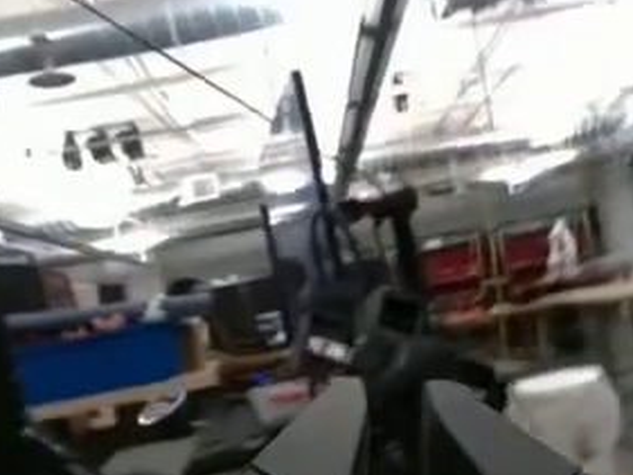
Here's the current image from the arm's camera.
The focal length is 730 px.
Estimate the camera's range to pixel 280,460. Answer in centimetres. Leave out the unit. 7.5
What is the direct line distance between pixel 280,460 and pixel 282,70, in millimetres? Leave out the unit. 4331
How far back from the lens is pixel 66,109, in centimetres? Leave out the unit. 450.9
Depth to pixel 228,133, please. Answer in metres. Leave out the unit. 4.661
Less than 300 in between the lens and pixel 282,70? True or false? true
